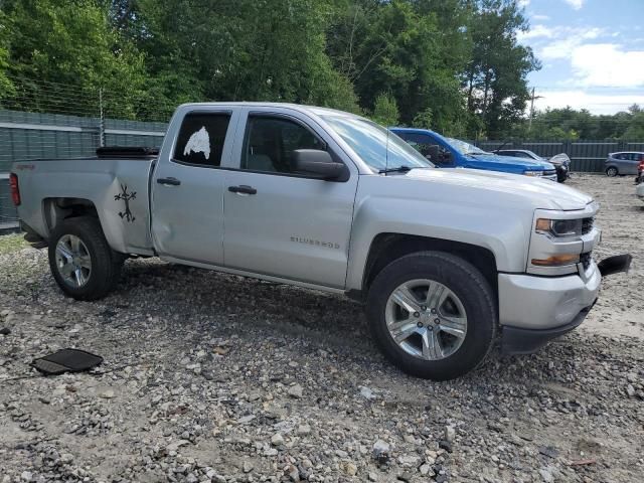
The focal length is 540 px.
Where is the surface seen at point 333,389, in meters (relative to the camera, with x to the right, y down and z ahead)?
(0.08, 1.01, 3.68)

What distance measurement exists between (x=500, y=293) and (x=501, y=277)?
109 millimetres

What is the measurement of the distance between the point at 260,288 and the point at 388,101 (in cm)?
2975

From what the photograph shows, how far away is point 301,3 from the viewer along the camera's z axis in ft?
72.2

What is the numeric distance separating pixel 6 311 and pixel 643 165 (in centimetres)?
1766

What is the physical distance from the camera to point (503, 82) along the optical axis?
5375 cm

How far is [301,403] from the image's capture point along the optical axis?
11.5ft

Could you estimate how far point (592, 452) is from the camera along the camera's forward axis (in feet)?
9.98

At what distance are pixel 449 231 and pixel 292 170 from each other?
55.1 inches

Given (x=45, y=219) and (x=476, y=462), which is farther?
(x=45, y=219)

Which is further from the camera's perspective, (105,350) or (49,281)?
(49,281)

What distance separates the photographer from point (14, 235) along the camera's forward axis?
930 centimetres

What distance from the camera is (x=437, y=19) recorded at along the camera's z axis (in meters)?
42.7

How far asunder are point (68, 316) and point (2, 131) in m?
5.90

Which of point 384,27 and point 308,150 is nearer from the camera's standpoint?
point 308,150

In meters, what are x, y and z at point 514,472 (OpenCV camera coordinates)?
(1.02, 1.22, 2.84)

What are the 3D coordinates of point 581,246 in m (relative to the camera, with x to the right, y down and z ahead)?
(1.72, 0.03, 3.57)

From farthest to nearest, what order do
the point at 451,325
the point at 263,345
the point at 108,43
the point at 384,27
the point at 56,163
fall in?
1. the point at 384,27
2. the point at 108,43
3. the point at 56,163
4. the point at 263,345
5. the point at 451,325

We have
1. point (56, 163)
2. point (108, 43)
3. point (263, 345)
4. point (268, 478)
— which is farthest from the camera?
point (108, 43)

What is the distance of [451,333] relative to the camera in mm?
3656

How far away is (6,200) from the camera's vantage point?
9.58 meters

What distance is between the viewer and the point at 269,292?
5816 millimetres

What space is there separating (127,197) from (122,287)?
136 centimetres
